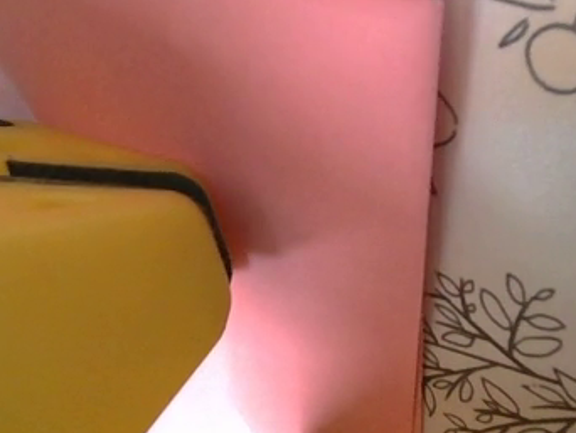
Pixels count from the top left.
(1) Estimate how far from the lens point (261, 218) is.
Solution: 0.07 m
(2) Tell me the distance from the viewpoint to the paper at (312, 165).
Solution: 0.07 m
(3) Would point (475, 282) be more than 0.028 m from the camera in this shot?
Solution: Yes
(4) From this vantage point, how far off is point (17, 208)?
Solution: 0.06 m
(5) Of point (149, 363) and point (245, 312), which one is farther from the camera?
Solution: Point (245, 312)
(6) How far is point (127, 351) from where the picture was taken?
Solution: 0.06 m
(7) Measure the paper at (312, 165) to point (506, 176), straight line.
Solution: 0.02 m
